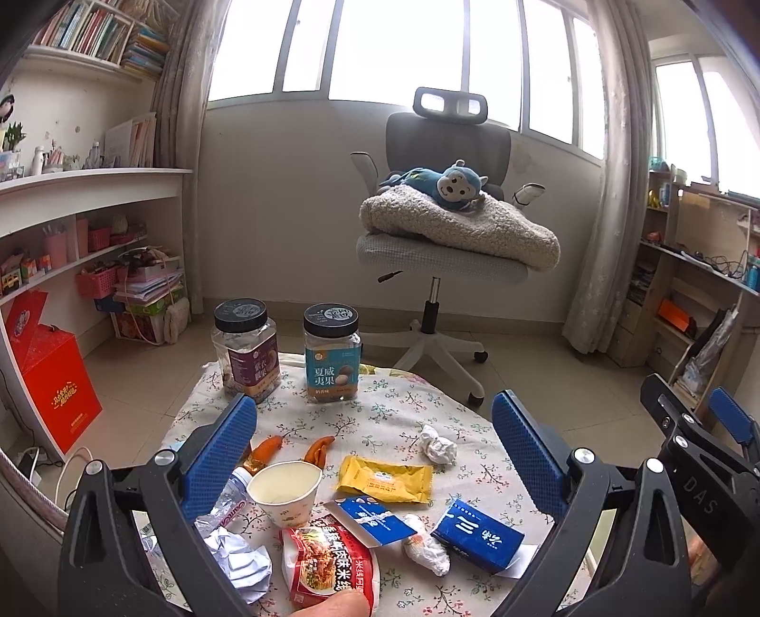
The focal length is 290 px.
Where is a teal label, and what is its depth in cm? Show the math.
Location: (331, 369)
Opposite edges: (306, 373), (358, 371)
Span in pixels = sqrt((358 - 306)**2 + (373 - 371)**2) = 52 px
Physical span ~ 9.0 cm
Distance = focal length * physical span / span in pixels = 290 * 9.0 / 52 = 50.2 cm
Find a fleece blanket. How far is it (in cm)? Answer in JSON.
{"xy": [497, 230], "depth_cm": 65.9}
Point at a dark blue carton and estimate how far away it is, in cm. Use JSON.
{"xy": [484, 540], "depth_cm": 23.9}
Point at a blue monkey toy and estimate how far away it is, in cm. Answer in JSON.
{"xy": [455, 187], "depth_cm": 69.6}
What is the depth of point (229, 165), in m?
1.114
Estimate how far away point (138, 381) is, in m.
0.801
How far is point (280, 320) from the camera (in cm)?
139.2
